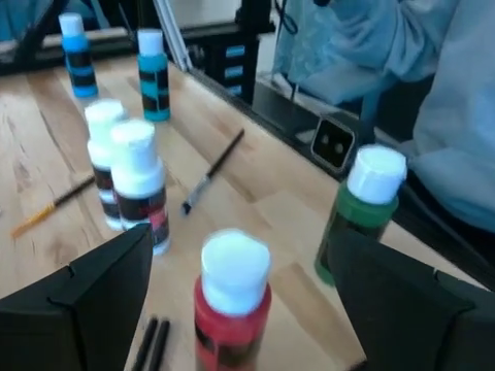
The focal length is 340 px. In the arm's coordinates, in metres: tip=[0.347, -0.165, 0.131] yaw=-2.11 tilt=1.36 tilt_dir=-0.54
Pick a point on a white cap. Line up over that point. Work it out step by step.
White cap: pixel (231, 299)
Going straight down, the gripper lands at: (240, 292)
Error right in the picture ≈ -0.003 m
Error up in the picture ≈ 0.001 m
Picture right, in the arm's axes = (cos(yaw), sin(yaw)) = (cos(-2.11), sin(-2.11)) = (-0.513, -0.858)
Picture up, in the arm's axes = (-sin(yaw), cos(yaw)) = (0.858, -0.513)
Move = error right × picture right + error up × picture up = -0.003 × (-0.513, -0.858) + 0.001 × (0.858, -0.513) = (0.002, 0.002) m
New position = tip + move = (0.347, -0.165) + (0.002, 0.002) = (0.349, -0.163) m
Length of the move = √(0.002² + 0.002²) = 0.003 m
Lined up already (within 0.02 m)? 0.003 < 0.02, so yes
